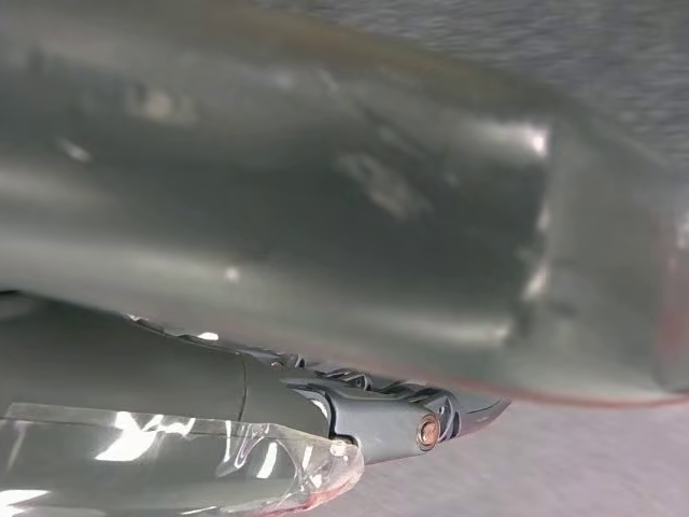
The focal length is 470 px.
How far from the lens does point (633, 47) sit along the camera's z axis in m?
0.840

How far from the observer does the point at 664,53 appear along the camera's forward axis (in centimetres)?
84.0

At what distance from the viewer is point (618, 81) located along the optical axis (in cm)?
86.8

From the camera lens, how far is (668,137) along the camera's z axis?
2.986ft

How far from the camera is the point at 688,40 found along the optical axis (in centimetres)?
82.7

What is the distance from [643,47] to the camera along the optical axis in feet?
2.751

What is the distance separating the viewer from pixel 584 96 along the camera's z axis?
2.911ft
